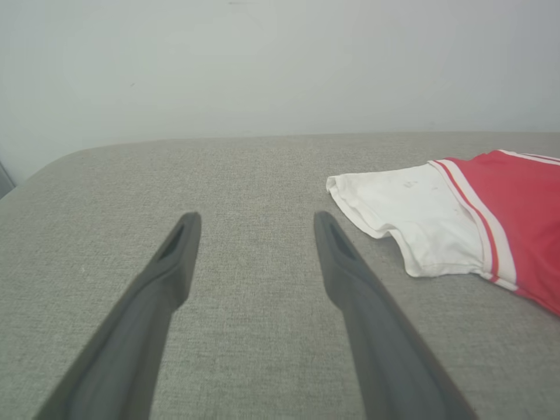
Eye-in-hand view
1. Length of the straight line joining point <270, 296> and point <182, 378>?
a: 3 in
b: 6 in
c: 2 in
d: 4 in
a
2. what is distance between point <534, 45> and point <164, 200>
a: 6 in
b: 13 in
c: 50 in
d: 25 in
d
3. What depth would a depth sensor at the camera report for point <10, 133>?
a: 23 in
b: 97 in
c: 47 in
a
4. Could you tell me how far apart point <75, 122> and point <401, 189> really are?
a: 25 in
b: 18 in
a
5. what depth is point <270, 296> at
a: 4 in
b: 1 in
c: 2 in
d: 8 in
d
6. What is the depth value of point <182, 378>?
a: 2 in
b: 3 in
c: 6 in
d: 11 in
c
7. which one is more distant point <164, 200> or point <75, 122>
a: point <75, 122>
b: point <164, 200>
a
